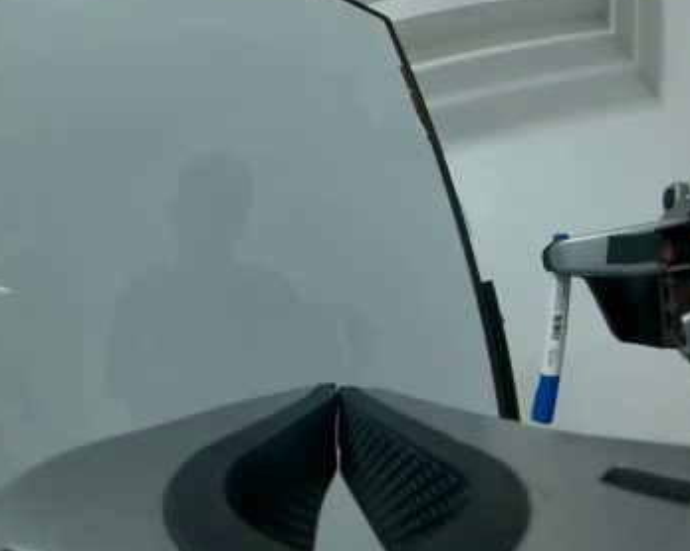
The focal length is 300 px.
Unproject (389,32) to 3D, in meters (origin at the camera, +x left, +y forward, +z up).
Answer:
(-0.094, 0.486, 0.488)

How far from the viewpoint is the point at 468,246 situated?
0.424 meters

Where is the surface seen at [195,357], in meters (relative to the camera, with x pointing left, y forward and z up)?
(0.111, 0.209, -0.064)

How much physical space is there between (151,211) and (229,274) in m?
0.081

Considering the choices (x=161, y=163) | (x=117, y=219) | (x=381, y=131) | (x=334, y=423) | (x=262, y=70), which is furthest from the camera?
(x=381, y=131)

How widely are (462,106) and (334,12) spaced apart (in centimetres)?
61.8

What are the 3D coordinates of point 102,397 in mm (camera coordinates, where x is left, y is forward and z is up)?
(165, 167, -89)

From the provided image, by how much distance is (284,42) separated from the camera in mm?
323

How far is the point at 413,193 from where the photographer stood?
0.386m

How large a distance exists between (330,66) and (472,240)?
62.6 cm

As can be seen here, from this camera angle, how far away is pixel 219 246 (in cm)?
23.5

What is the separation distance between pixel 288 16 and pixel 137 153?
32.2cm

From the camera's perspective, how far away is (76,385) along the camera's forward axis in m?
0.159

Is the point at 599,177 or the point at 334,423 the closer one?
the point at 334,423

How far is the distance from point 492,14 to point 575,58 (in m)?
0.349

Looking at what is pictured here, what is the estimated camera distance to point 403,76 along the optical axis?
1.510ft

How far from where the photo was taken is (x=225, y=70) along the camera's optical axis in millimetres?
267

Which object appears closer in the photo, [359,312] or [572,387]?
[359,312]

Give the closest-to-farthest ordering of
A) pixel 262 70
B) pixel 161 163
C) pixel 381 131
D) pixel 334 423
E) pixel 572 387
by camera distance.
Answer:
pixel 334 423
pixel 161 163
pixel 262 70
pixel 381 131
pixel 572 387

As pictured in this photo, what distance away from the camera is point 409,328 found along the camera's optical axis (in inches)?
12.94

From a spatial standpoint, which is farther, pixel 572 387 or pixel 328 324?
pixel 572 387

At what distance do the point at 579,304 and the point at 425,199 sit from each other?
2.175 feet

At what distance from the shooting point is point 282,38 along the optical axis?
1.062 feet
